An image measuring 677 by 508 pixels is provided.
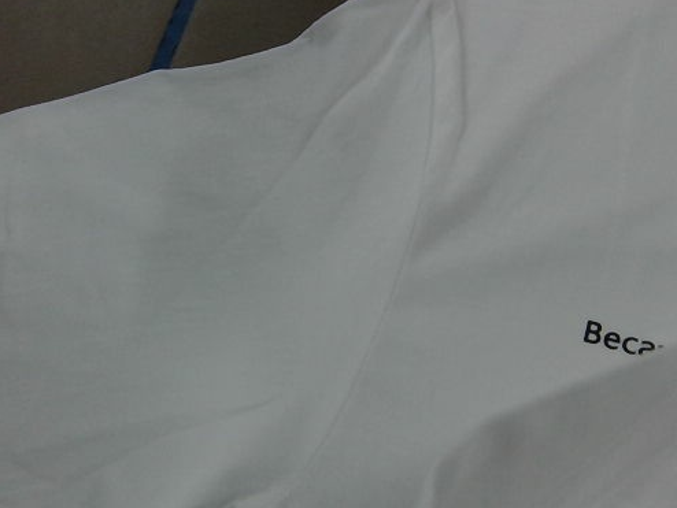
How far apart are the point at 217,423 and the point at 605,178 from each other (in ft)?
0.61

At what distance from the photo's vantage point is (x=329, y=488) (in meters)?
0.25

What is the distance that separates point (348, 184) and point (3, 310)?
0.17 m

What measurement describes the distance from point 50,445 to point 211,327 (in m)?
0.09

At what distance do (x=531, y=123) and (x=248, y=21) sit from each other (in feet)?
0.47

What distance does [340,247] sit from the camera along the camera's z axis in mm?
268

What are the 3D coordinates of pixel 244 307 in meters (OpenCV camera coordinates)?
(-0.040, 0.023, 0.271)

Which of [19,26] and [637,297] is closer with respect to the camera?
[637,297]

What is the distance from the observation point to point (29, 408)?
0.915ft

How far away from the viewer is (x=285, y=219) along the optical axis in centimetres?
27.6

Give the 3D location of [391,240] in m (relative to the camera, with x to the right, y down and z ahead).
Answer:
(0.022, -0.006, 0.264)

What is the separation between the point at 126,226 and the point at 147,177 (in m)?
0.03

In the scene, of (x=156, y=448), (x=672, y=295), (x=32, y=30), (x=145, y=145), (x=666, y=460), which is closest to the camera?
(x=666, y=460)

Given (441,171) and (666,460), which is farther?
(441,171)

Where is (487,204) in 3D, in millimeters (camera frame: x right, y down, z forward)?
(61, -20, 260)

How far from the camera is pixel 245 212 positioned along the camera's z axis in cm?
28.1

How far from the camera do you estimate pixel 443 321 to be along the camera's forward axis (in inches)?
9.96

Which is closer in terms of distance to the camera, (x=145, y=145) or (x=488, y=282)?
(x=488, y=282)

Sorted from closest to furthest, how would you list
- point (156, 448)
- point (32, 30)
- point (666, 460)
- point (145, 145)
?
point (666, 460), point (156, 448), point (145, 145), point (32, 30)

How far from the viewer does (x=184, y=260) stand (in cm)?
28.1

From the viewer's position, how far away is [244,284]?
27.3cm

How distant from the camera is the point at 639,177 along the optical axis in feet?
0.83
